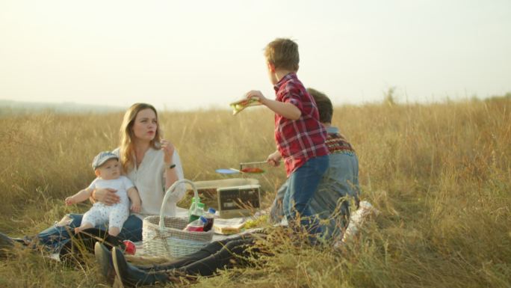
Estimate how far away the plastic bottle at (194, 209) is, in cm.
391.6
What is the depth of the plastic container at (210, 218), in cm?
379.8
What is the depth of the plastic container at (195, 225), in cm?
372.7
